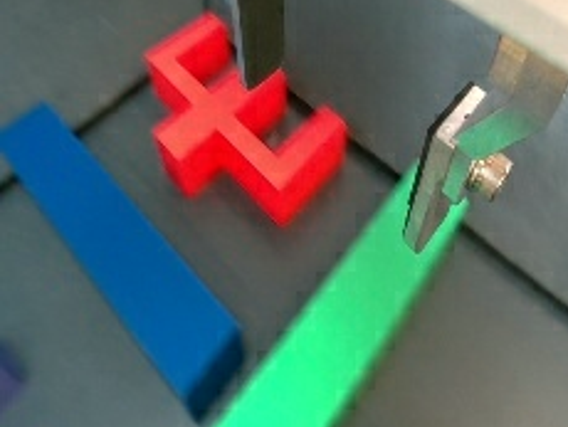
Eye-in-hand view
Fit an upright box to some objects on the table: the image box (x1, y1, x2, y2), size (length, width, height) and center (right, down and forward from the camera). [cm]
red plastic block: [146, 15, 346, 225], [15.7, 10.2, 3.0], [-4.5, -5.1, 29.9] cm

